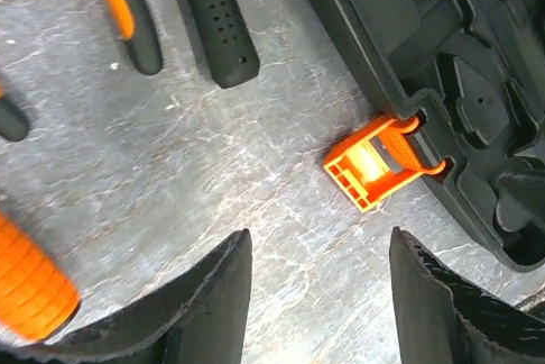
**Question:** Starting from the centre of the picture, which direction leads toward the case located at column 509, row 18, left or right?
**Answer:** right

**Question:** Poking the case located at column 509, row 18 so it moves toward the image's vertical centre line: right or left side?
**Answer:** right

